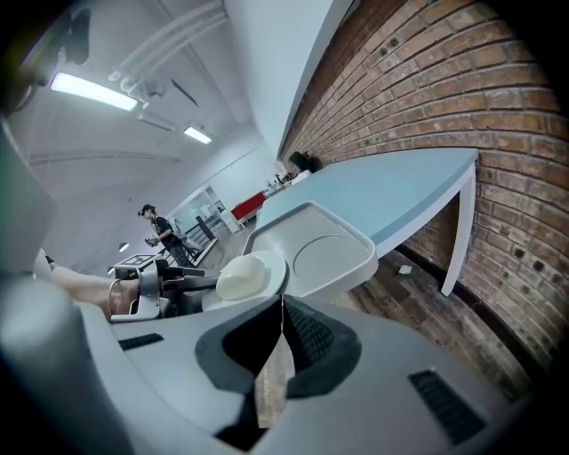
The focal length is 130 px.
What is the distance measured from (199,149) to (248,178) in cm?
203.4

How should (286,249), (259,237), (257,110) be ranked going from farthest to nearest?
1. (257,110)
2. (259,237)
3. (286,249)

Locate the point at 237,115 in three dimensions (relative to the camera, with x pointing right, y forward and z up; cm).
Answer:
(-132.7, 308.0, 329.6)

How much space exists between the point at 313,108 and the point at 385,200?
125.4cm

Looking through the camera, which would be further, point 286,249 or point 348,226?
point 286,249

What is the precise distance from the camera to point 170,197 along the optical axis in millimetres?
4102

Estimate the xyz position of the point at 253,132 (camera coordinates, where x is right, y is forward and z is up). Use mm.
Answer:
(-993, 3835, 3187)

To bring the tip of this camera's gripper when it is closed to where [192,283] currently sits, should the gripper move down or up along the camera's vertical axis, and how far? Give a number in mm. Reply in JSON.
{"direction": "down", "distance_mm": 34}

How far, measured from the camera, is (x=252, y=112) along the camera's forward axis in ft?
9.310

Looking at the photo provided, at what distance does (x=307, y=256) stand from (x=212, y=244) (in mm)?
4993

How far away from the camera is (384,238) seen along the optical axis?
0.654 feet

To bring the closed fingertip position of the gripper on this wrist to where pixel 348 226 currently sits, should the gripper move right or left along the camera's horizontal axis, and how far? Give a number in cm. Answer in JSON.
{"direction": "right", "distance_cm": 11.4}

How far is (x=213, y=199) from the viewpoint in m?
4.590

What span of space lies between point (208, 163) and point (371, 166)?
4.970 metres

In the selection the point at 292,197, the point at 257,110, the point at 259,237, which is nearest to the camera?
the point at 259,237

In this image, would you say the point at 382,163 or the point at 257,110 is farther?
the point at 257,110

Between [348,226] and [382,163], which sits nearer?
[348,226]

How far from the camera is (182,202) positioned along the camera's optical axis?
13.946 ft

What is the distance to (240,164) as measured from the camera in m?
4.138

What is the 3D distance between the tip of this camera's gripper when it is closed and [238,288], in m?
0.097

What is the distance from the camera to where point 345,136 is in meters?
0.852

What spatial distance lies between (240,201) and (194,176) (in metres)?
1.915

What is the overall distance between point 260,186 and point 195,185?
238.1 centimetres

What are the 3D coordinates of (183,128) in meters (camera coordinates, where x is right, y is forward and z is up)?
(-2.159, 2.087, 2.175)

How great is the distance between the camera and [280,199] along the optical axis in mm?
918

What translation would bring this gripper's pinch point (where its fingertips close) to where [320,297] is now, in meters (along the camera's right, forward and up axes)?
(0.049, 0.038, -0.026)

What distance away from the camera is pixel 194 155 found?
12.502 feet
